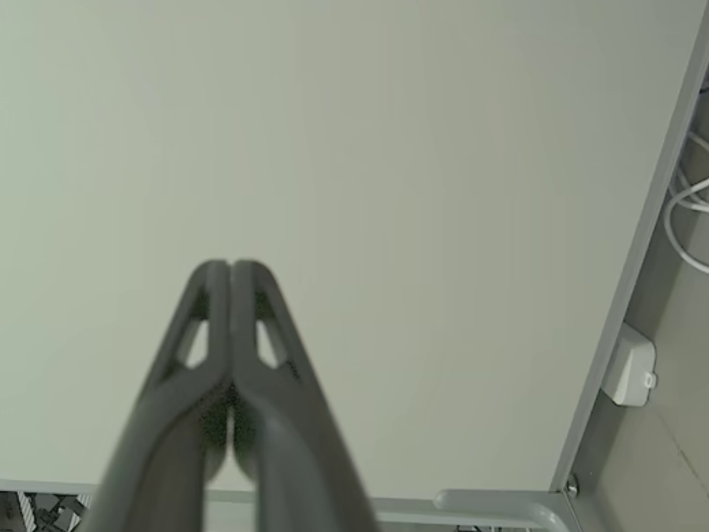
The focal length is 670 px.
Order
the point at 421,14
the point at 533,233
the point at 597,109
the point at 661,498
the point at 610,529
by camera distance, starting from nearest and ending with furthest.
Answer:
the point at 421,14 < the point at 597,109 < the point at 533,233 < the point at 661,498 < the point at 610,529

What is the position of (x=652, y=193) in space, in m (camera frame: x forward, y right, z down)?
(0.803, 0.329, -0.083)

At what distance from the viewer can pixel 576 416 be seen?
0.973 meters

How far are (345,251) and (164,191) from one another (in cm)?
22.4

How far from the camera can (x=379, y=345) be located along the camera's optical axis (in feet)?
2.868

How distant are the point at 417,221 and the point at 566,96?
0.661ft

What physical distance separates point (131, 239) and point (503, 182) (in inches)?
16.88

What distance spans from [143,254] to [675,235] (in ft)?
2.143

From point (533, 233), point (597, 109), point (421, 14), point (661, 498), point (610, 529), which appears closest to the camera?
point (421, 14)

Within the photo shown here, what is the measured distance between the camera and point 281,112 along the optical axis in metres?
0.700

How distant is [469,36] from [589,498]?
29.77 inches

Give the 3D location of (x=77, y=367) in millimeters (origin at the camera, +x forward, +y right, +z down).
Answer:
(840, -367, 136)

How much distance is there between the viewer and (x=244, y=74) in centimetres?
67.3

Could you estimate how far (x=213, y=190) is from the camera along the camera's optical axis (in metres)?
0.735

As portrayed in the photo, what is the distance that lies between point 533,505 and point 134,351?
62.4cm

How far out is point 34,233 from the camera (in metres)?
0.734

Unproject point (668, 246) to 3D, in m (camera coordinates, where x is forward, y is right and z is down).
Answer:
(0.901, 0.387, -0.026)

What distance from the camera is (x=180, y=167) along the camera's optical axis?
0.716 m

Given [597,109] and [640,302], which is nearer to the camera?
[597,109]

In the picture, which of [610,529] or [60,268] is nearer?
[60,268]

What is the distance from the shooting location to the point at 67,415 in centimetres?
88.0

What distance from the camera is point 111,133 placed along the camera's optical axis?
685 millimetres
